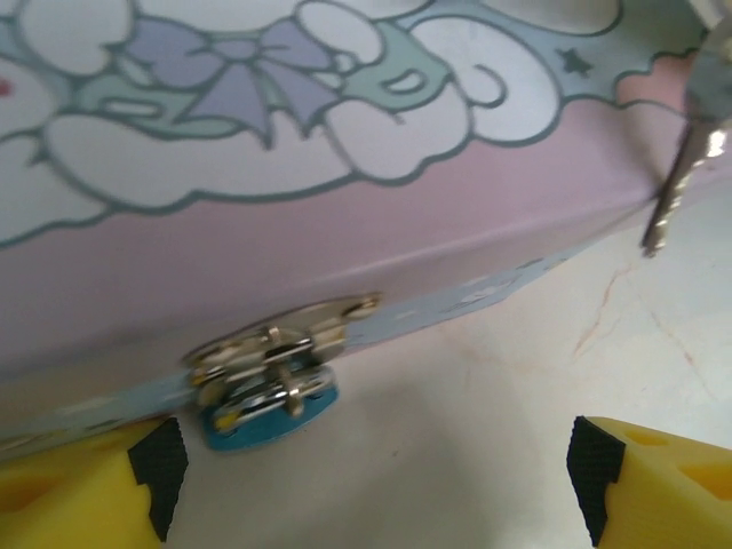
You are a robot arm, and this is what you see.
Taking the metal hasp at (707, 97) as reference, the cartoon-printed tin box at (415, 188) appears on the left side in the photo.
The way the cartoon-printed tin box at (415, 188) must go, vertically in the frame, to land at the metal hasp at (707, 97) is up.
